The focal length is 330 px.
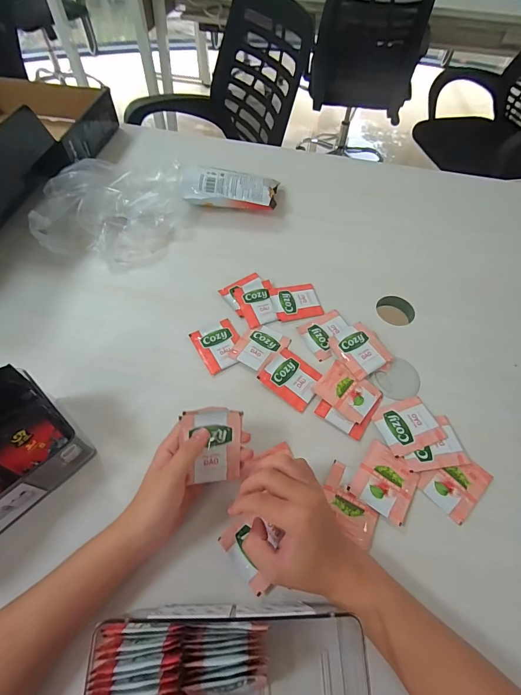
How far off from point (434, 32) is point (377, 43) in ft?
2.890

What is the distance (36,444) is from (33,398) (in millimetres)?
50

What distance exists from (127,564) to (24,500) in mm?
134

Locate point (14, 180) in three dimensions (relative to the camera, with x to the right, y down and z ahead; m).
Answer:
(-0.428, -0.291, 0.579)

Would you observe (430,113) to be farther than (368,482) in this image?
Yes

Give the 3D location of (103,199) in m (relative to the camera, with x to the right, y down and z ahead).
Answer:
(-0.278, -0.263, 0.590)

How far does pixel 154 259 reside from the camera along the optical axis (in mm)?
581

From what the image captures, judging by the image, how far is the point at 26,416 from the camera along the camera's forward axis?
0.330m

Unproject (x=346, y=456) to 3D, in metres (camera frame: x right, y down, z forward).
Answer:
(0.105, 0.133, 0.407)

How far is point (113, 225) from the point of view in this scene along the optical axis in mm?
584

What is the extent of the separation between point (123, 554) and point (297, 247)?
1.754ft

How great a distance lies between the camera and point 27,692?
0.277 metres

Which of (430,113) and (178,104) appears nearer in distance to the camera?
(178,104)

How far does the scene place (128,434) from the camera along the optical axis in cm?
41.7

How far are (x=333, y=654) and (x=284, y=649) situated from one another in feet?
0.151

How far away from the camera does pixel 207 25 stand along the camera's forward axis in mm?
2004

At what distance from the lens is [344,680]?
302mm

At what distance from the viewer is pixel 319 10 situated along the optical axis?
57.79 inches

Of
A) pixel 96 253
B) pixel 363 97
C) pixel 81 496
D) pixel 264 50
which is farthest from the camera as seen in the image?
pixel 363 97

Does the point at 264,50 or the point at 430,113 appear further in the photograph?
the point at 430,113

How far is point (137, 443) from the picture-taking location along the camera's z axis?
41.3 cm

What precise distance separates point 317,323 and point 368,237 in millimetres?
247

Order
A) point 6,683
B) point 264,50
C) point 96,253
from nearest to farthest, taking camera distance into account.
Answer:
1. point 6,683
2. point 96,253
3. point 264,50
